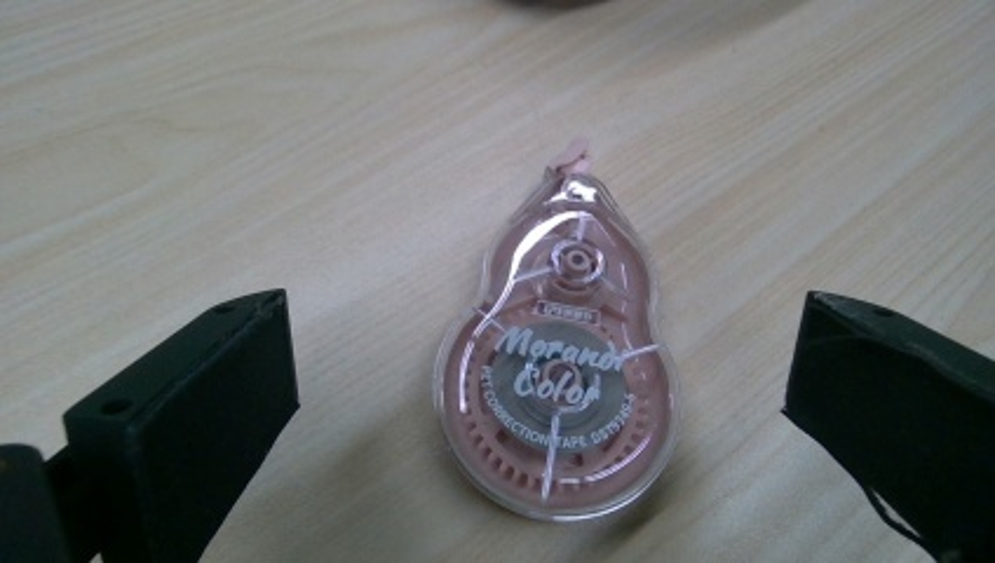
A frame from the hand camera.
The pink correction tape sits 10.5 centimetres from the camera.
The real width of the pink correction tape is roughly 5.0 centimetres.
